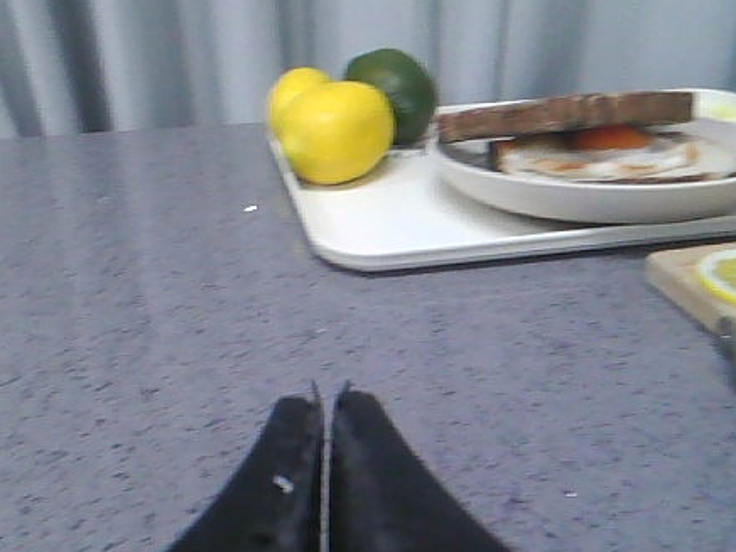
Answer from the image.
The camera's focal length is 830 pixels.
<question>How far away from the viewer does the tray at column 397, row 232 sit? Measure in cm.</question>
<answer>I'd estimate 45.5 centimetres.</answer>
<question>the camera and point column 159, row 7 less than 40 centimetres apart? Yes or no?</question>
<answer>no</answer>
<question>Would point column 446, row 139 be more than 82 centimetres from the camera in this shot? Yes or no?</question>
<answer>no</answer>
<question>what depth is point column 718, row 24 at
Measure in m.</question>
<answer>Around 0.755 metres.</answer>
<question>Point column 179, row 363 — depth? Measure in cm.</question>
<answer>It's roughly 33.9 centimetres from the lens.</answer>
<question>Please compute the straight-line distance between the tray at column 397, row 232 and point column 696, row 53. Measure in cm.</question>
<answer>Around 45.6 centimetres, point to point.</answer>
